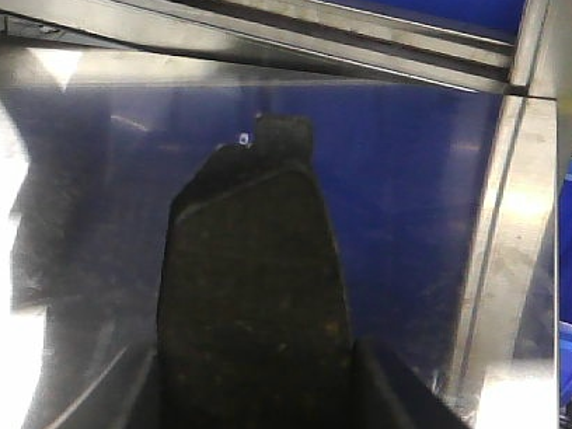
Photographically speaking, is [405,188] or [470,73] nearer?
[405,188]

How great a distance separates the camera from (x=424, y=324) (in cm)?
41.5

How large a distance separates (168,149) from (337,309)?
1.480 ft

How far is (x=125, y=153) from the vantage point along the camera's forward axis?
547mm

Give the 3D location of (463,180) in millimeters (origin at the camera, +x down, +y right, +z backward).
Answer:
(-25, 131, -520)

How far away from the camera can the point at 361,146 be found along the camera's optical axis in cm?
55.4

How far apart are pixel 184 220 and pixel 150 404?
0.031 m

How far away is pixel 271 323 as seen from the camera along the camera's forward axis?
0.117 meters

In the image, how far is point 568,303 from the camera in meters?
1.199

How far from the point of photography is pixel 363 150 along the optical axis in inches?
21.68

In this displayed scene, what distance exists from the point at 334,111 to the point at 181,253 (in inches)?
19.35

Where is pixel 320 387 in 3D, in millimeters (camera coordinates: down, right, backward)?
(29, 6, -116)

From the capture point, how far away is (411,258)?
0.458 meters

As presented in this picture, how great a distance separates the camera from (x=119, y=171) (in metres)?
0.529

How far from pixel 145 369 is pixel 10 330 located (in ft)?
1.130

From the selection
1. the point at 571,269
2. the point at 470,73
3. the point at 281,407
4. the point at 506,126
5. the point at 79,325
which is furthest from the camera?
the point at 571,269

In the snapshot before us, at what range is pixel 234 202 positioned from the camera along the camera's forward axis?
11.8 cm

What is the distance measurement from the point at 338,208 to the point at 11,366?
0.240 m

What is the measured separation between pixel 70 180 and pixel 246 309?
43.4 centimetres

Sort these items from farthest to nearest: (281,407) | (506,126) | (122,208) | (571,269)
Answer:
(571,269) > (506,126) > (122,208) > (281,407)

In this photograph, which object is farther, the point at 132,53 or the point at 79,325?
the point at 132,53

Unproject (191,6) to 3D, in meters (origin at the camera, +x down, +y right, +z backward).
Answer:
(-0.204, -0.092, -0.677)

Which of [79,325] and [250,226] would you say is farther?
[79,325]
